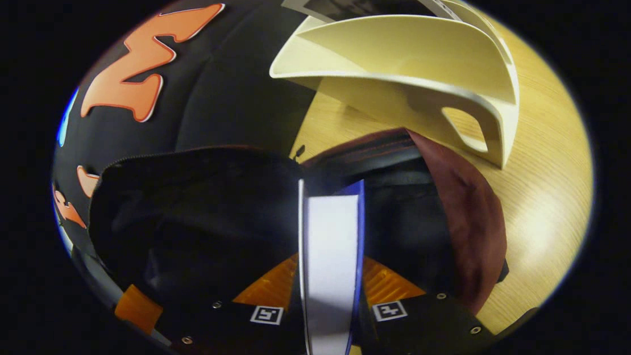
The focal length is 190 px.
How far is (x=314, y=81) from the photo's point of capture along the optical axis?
159mm

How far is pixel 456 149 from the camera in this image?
0.540ft

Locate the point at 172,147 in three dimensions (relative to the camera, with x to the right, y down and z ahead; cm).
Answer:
(-31.7, -8.1, 30.7)

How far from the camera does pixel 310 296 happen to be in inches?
3.41

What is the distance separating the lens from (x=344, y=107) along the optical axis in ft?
1.107

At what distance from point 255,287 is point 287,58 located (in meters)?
0.252

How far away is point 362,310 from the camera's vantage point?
6.3 centimetres

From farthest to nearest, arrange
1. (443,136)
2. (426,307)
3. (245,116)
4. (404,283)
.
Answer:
(245,116), (443,136), (404,283), (426,307)

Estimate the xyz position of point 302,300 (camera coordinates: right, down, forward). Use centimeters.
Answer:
(-0.8, 7.8, 8.0)

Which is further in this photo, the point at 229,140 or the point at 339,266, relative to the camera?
the point at 229,140

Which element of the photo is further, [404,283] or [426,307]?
[404,283]

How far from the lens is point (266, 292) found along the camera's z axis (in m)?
0.078

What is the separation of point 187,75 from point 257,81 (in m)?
0.164

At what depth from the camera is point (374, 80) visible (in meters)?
0.096

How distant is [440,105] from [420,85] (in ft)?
0.081

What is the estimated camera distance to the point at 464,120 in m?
0.149

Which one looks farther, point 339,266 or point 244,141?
point 244,141

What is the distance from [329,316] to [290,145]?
44.7 cm

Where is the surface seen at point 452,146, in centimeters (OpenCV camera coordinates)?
(16.2, -4.4, 17.0)

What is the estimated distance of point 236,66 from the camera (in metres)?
0.295

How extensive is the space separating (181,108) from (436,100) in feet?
1.370

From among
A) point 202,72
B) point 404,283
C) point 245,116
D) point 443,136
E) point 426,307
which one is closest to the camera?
point 426,307
